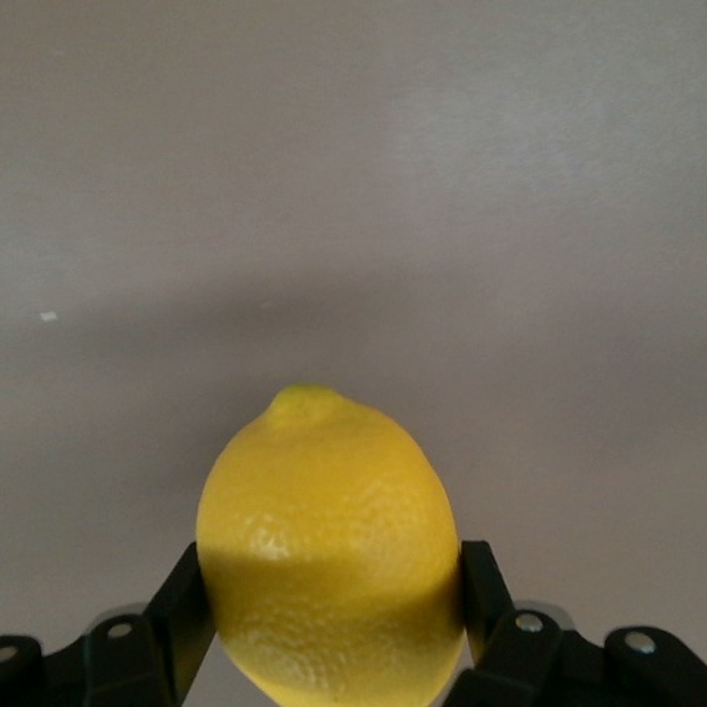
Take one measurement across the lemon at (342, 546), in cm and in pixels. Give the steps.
Actual size ~ 6.3 cm
Edges: (199, 554), (457, 540)
Apparent size = sqrt((457 - 199)**2 + (554 - 540)**2) = 258 px
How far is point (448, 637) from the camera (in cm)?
13.5
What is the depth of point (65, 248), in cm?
29.6
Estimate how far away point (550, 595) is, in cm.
33.9
